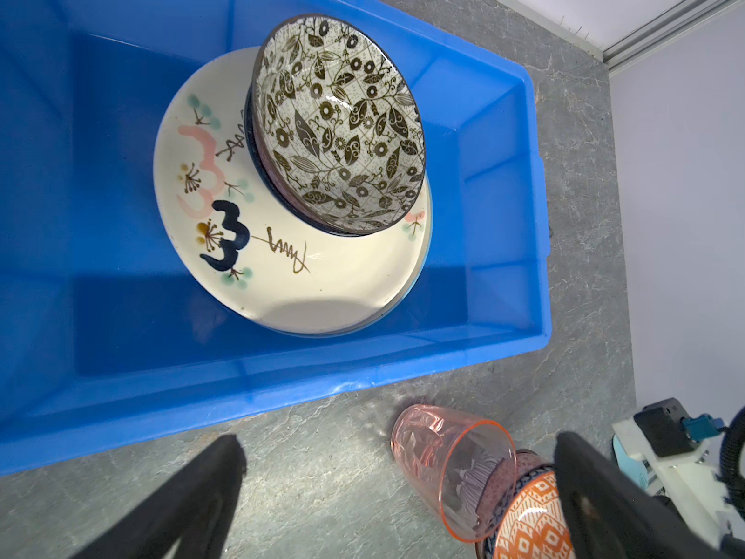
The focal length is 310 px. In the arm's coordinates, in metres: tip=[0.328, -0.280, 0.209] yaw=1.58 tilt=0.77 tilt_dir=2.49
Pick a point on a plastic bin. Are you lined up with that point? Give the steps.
Plastic bin: at (92, 354)
Where the gripper would land if lowered straight down: (300, 391)
Error right in the picture ≈ -0.107 m
Error up in the picture ≈ 0.017 m
Picture right, in the arm's axes = (cos(yaw), sin(yaw)) = (cos(1.58), sin(1.58)) = (-0.009, 1.000)
Picture up, in the arm's axes = (-sin(yaw), cos(yaw)) = (-1.000, -0.009)
Move = error right × picture right + error up × picture up = -0.107 × (-0.009, 1.000) + 0.017 × (-1.000, -0.009) = (-0.016, -0.107) m
New position = tip + move = (0.328, -0.280) + (-0.016, -0.107) = (0.312, -0.387) m
Distance to move = √((-0.016)² + (-0.107)²) = 0.108 m
Lined up (within 0.02 m)? 0.108 ≥ 0.02, so no
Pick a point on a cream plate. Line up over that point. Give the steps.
Cream plate: at (307, 280)
Where the gripper would land if lowered straight down: (300, 391)
Error right in the picture ≈ 0.020 m
Error up in the picture ≈ 0.065 m
Picture right, in the arm's axes = (cos(yaw), sin(yaw)) = (cos(1.58), sin(1.58)) = (-0.009, 1.000)
Picture up, in the arm's axes = (-sin(yaw), cos(yaw)) = (-1.000, -0.009)
Move = error right × picture right + error up × picture up = 0.020 × (-0.009, 1.000) + 0.065 × (-1.000, -0.009) = (-0.065, 0.019) m
New position = tip + move = (0.328, -0.280) + (-0.065, 0.019) = (0.263, -0.261) m
Distance to move = √((-0.065)² + 0.019²) = 0.068 m
Lined up before the move (within 0.02 m)? 0.068 ≥ 0.02, so no
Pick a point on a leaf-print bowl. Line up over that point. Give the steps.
Leaf-print bowl: at (335, 129)
Where the gripper would land if lowered straight down: (300, 391)
Error right in the picture ≈ 0.028 m
Error up in the picture ≈ 0.166 m
Picture right, in the arm's axes = (cos(yaw), sin(yaw)) = (cos(1.58), sin(1.58)) = (-0.009, 1.000)
Picture up, in the arm's axes = (-sin(yaw), cos(yaw)) = (-1.000, -0.009)
Move = error right × picture right + error up × picture up = 0.028 × (-0.009, 1.000) + 0.166 × (-1.000, -0.009) = (-0.166, 0.027) m
New position = tip + move = (0.328, -0.280) + (-0.166, 0.027) = (0.162, -0.253) m
Distance to move = √((-0.166)² + 0.027²) = 0.168 m
Lined up before the move (within 0.02 m)? 0.168 ≥ 0.02, so no
